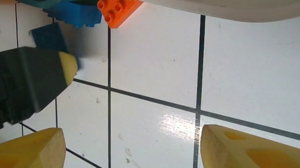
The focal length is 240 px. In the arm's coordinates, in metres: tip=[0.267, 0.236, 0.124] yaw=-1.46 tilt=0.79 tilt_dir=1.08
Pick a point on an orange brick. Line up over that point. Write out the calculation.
Orange brick: at (119, 8)
Going straight down, the gripper lands at: (226, 88)
Gap right in the image ≈ -0.092 m
Gap up in the image ≈ 0.068 m
Image right, in the arm's axes = (cos(yaw), sin(yaw)) = (cos(-1.46), sin(-1.46)) = (0.111, -0.994)
Image up, in the arm's axes = (-sin(yaw), cos(yaw)) = (0.994, 0.111)
Move = gap right × image right + gap up × image up = -0.092 × (0.111, -0.994) + 0.068 × (0.994, 0.111) = (0.057, 0.099) m
Target = tip + move = (0.267, 0.236) + (0.057, 0.099) = (0.324, 0.335) m
Length of the move = √(0.057² + 0.099²) = 0.114 m
Lined up already (within 0.02 m)? 0.114 ≥ 0.02, so no
